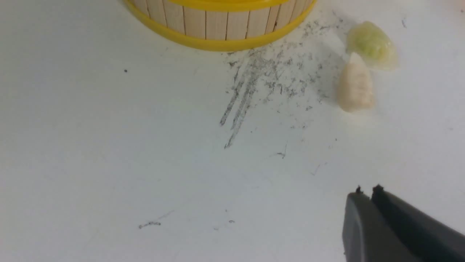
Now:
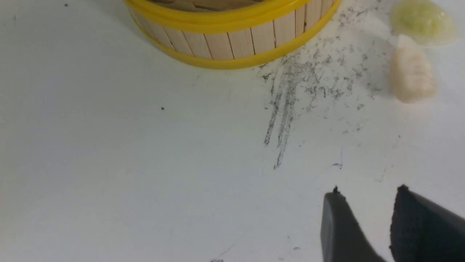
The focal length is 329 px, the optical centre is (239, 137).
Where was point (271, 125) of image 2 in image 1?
[229, 108]
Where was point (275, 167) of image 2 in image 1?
[226, 147]
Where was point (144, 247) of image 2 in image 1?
[82, 201]
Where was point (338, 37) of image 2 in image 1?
[301, 44]
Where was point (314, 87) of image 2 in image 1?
[273, 82]
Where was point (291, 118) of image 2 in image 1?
[248, 106]
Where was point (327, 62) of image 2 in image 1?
[288, 63]
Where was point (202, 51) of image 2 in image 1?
[177, 24]
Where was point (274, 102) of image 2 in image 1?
[235, 88]
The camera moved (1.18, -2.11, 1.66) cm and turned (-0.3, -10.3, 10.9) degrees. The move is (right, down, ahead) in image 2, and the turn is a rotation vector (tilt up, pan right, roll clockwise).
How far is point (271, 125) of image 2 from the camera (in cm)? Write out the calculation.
In image 1: (229, 108)
Lens distortion: small
Corrected for the turn = (229, 108) rotated by (0.3, 10.3, -10.9) degrees = (283, 103)
Parallax in y = 103 - 125 = -22 px
Pixels from centre = 103 - 137 = -34 px
Depth = (focal length × move down - pixels from centre × move ahead) / parallax = (329 × (-2.11) - (-34) × 1.66) / (-22) = (-694.19 - (-56.44)) / (-22) = -637.75 / (-22) = 29.0 cm
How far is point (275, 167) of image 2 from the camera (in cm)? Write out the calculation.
In image 1: (226, 147)
Lens distortion: small
Corrected for the turn = (226, 147) rotated by (0.3, 10.3, -10.9) degrees = (287, 142)
Parallax in y = 142 - 167 = -25 px
Pixels from centre = 142 - 137 = 5 px
Depth = (focal length × move down - pixels from centre × move ahead) / parallax = (329 × (-2.11) - 5 × 1.66) / (-25) = (-694.19 - 8.3) / (-25) = -702.49 / (-25) = 28.1 cm
